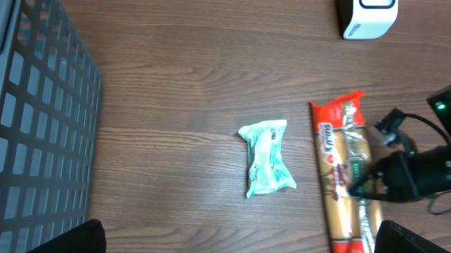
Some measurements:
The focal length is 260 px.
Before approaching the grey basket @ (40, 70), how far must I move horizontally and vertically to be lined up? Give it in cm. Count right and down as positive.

[-19.4, -2.6]

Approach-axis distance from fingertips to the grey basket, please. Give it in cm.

18.6

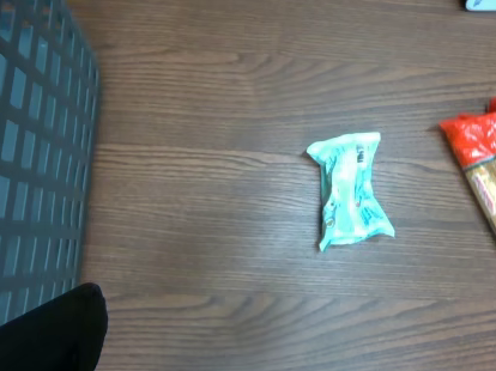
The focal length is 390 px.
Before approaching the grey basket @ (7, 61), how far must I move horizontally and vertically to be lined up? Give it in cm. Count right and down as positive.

[-18.8, -2.6]

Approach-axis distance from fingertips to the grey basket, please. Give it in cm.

17.7

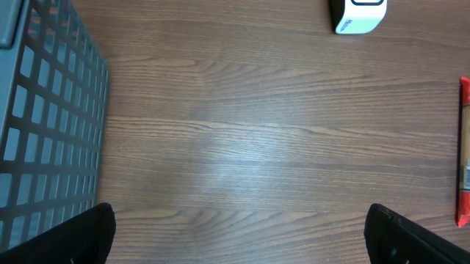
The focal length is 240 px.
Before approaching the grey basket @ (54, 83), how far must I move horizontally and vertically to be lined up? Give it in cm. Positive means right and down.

[-19.1, -0.9]

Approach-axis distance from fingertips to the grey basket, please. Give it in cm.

17.3

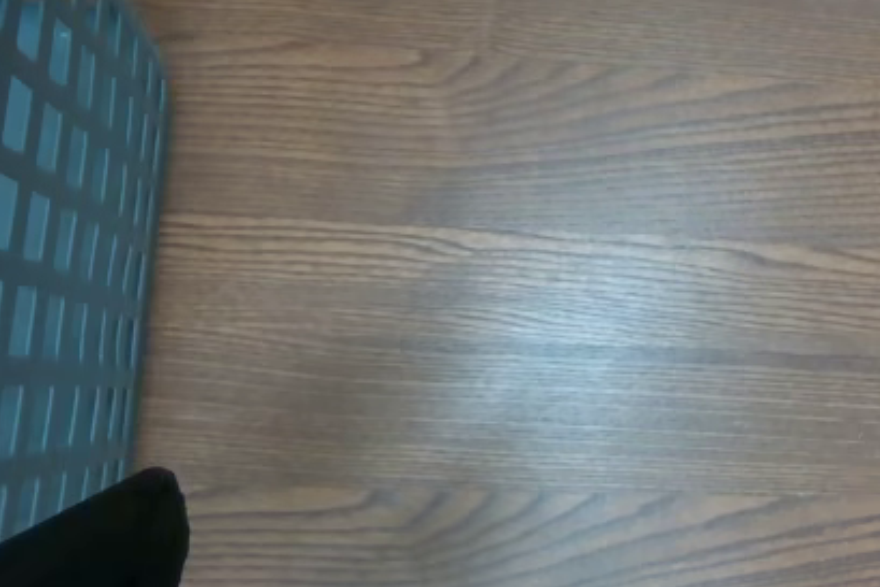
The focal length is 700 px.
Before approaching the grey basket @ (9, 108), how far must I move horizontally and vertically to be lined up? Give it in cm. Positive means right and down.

[-19.0, -1.3]

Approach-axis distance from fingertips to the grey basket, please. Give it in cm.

17.4

